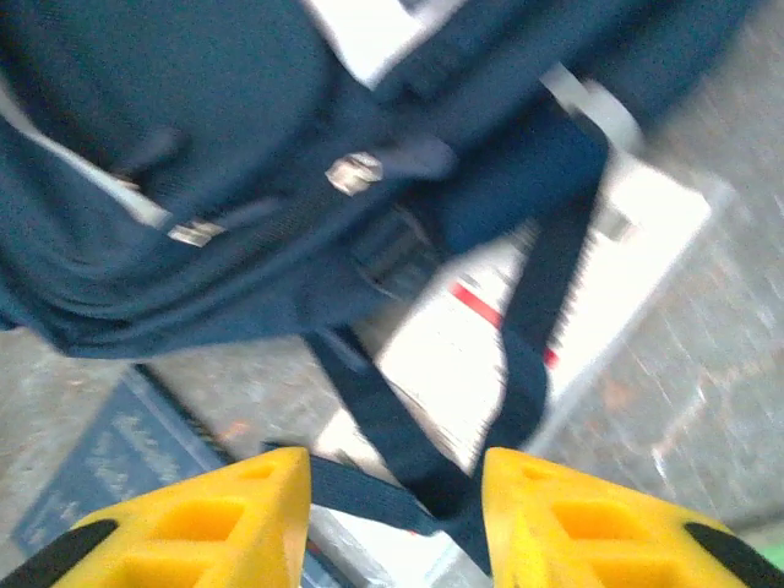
Is the white booklet at 489,324 at a distance of at most 9 inches from the gripper's fingertips, in a straight line?
A. Yes
B. No
A. Yes
Is the strap at 522,357 left or right of the fingertips from this viewpoint?
A. left
B. right
B. right
